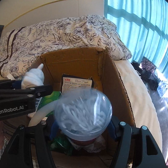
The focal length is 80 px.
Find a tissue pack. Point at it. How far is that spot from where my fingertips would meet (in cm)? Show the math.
Where the fingertips would meet: at (83, 108), depth ≈ 12.9 cm
Tissue pack: at (76, 84), depth ≈ 24.5 cm
Forward = object depth - fingertip depth = 24.5 - 12.9 = 11.6 cm
Right of the fingertips ≈ -2.2 cm
Down from the fingertips ≈ -4.4 cm
Straight-line distance = sqrt(forward^2 + right^2 + down^2) = sqrt(11.6^2 + (-2.2)^2 + (-4.4)^2) = 12.6 cm
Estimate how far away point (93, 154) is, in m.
0.149
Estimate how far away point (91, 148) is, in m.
0.149
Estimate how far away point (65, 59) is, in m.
0.243
